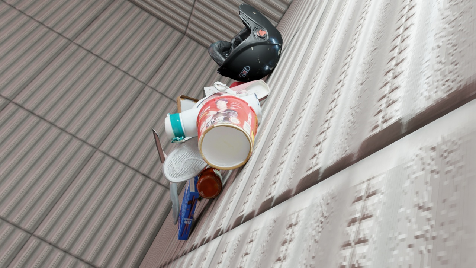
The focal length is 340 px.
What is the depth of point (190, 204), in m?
0.877
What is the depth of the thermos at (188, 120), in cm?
79.9
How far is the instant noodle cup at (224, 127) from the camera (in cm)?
71.3
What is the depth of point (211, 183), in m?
0.848
